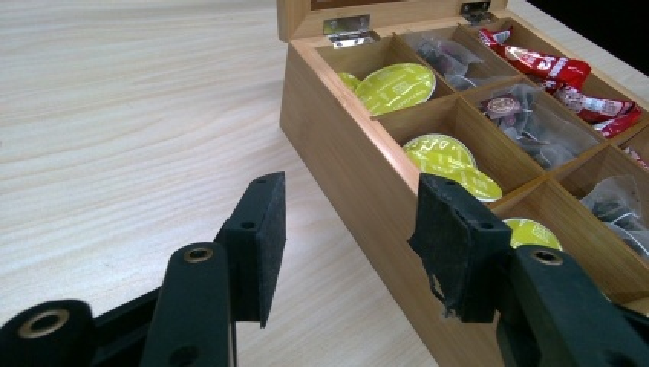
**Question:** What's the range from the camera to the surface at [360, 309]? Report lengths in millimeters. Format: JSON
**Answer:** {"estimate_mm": 190}

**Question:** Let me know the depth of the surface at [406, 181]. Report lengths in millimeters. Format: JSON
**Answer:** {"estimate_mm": 155}

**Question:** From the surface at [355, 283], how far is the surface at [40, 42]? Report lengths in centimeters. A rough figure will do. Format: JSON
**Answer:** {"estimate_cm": 32}

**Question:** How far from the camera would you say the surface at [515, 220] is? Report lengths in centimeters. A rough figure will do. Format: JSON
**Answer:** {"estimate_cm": 18}

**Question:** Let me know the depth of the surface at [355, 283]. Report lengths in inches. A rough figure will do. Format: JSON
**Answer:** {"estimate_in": 8}

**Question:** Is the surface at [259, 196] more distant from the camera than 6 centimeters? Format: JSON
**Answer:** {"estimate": true}

